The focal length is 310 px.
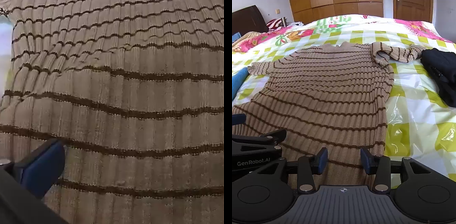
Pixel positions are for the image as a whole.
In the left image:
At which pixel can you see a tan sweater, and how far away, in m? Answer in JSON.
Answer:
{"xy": [173, 15], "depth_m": 0.276}

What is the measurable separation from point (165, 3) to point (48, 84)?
15.5cm

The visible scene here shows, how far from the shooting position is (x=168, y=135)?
201mm

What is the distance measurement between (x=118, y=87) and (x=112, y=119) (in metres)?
0.023

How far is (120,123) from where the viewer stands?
0.211 metres

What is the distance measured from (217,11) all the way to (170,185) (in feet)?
0.563

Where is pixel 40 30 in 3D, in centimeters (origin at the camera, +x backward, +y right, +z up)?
(-31.8, -7.7, 8.4)

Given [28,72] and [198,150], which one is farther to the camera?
[28,72]

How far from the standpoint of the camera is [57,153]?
0.132m

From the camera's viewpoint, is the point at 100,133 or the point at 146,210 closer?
the point at 146,210

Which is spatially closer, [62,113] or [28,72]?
[62,113]

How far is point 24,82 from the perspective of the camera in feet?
0.789

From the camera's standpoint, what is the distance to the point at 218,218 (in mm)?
161

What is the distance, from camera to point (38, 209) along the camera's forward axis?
0.075 metres

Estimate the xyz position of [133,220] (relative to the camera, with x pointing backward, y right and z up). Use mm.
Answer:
(-179, 11, -64)

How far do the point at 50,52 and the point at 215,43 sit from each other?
0.469ft

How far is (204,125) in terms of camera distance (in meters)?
0.192

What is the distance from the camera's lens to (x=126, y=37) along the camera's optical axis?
27.3 cm
